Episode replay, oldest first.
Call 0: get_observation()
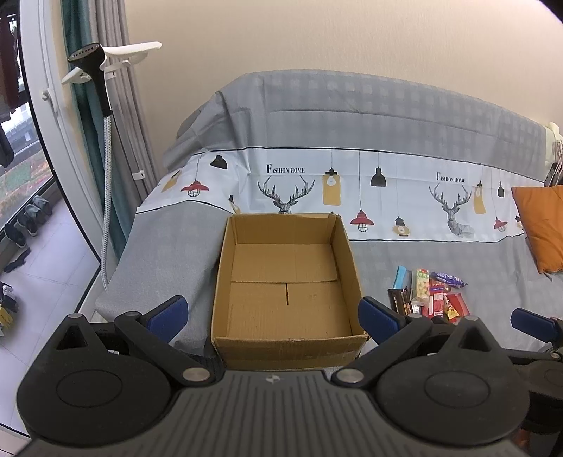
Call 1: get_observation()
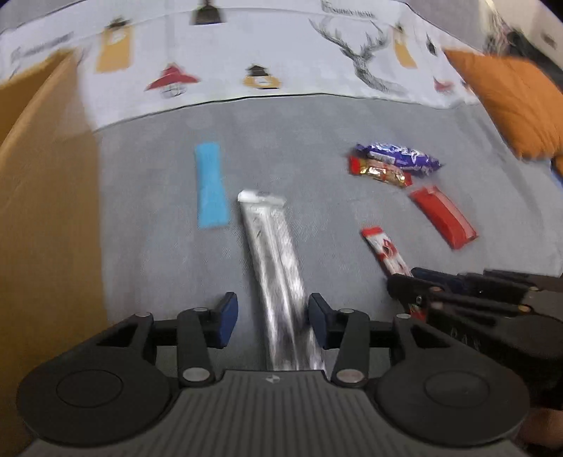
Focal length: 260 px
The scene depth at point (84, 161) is 18 cm.
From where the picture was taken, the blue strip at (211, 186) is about 23 cm away.
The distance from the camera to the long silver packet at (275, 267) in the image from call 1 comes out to 18 cm.
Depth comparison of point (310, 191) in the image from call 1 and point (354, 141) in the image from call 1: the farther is point (354, 141) in the image from call 1.
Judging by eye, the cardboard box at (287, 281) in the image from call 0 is 64 cm from the camera.
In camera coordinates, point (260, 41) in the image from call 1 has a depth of 36 cm.
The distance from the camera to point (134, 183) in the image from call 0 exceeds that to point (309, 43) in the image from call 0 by 16 cm.
